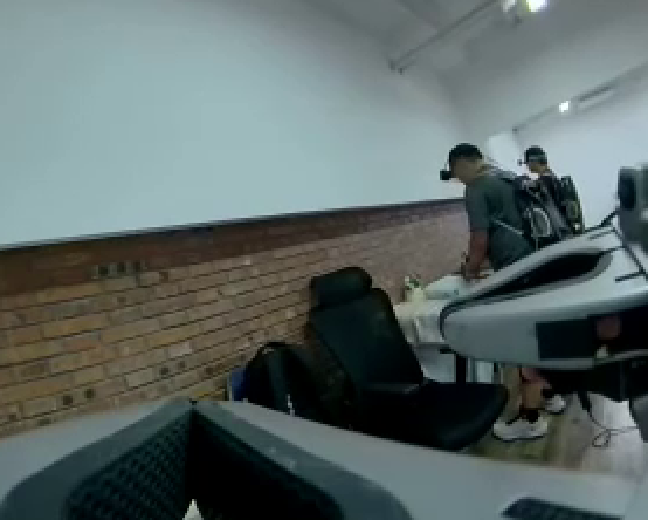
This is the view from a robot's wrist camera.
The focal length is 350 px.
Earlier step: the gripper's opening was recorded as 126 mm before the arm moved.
> How far from the camera would you say the surface at (471, 52) is?
About 4.4 m from the camera.
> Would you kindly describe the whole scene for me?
This is an indoor room with a wall that is brick below and plain white above. A black chair stands near the wall with a dark bag beside it, and two people wearing caps and backpacks stand further back by a table with a pale covering. Grey and black equipment fills part of the foreground and the right side.
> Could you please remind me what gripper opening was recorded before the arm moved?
The recorded gripper opening was 126 mm.
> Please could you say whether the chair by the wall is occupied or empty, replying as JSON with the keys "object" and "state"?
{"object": "chair", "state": "empty"}
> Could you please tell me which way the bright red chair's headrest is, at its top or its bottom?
The headrest is at the top, but the chair is black rather than bright red.
